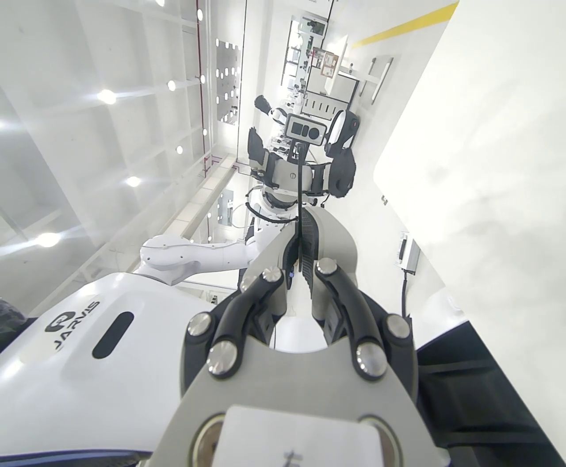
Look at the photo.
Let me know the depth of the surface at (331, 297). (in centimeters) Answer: About 8.3 centimeters
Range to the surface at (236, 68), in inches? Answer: About 259.5 inches
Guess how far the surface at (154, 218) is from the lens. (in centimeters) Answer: About 564.4 centimeters
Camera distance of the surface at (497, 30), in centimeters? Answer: About 34.2 centimeters
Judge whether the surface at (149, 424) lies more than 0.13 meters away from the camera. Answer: Yep
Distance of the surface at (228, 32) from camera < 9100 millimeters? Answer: Yep
